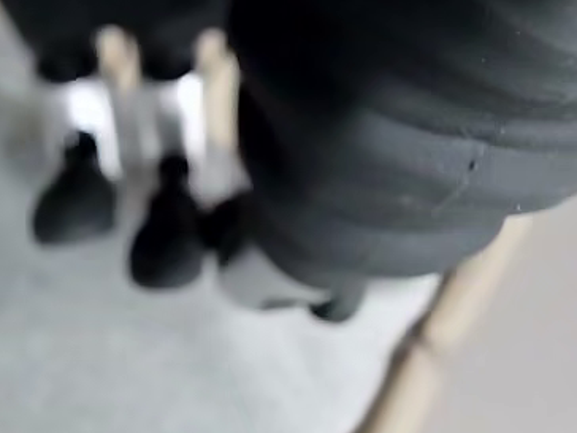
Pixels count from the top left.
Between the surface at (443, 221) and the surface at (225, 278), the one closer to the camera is the surface at (443, 221).
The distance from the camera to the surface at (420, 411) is 10.7 inches.
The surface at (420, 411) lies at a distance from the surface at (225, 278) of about 8.4 inches.
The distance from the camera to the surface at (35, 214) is 4.4 inches.
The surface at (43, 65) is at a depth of 4.3 inches.
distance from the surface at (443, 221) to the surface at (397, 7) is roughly 1.1 inches
